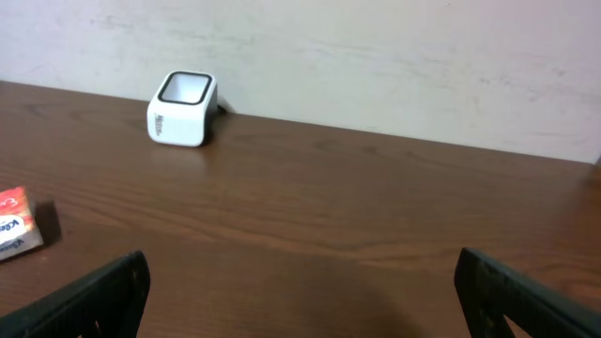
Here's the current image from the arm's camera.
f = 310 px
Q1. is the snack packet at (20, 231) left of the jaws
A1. yes

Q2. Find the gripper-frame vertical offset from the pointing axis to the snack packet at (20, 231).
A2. Down 9.0 centimetres.

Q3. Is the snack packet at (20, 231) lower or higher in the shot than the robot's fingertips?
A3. Higher.

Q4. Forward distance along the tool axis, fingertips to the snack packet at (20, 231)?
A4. 14.5 centimetres.

